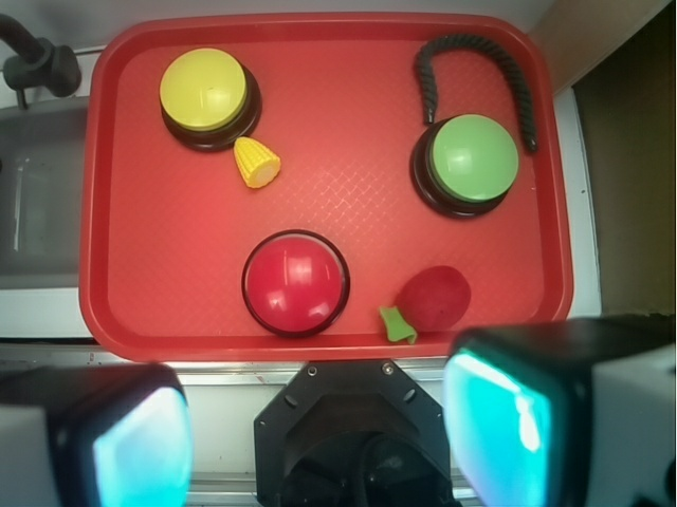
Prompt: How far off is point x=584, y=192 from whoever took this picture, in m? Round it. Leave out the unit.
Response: 0.31

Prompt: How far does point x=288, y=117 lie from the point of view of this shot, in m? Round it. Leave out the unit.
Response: 0.30

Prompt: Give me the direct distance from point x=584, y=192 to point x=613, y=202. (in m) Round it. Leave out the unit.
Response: 0.03

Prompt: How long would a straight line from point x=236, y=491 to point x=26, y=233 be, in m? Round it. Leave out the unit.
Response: 0.29

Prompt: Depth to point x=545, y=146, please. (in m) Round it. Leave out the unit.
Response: 0.29

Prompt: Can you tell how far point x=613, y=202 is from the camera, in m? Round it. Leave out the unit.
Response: 0.28

